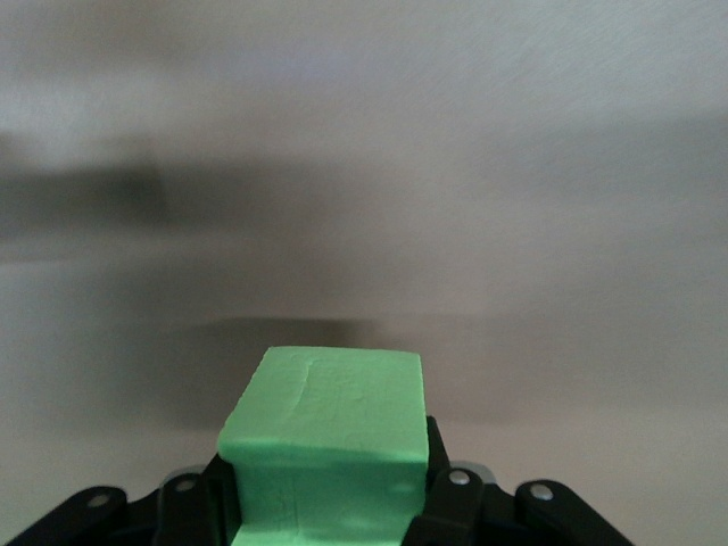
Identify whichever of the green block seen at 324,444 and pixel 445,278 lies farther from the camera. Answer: It would be pixel 445,278.
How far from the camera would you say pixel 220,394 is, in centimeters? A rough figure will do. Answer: About 25cm.
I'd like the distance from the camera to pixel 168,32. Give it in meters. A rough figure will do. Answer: The camera is 0.18m from pixel 168,32.
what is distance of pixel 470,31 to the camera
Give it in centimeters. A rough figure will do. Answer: I'd say 18cm.
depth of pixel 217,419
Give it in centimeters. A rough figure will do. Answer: It's about 25cm away.
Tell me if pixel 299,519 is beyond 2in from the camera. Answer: yes
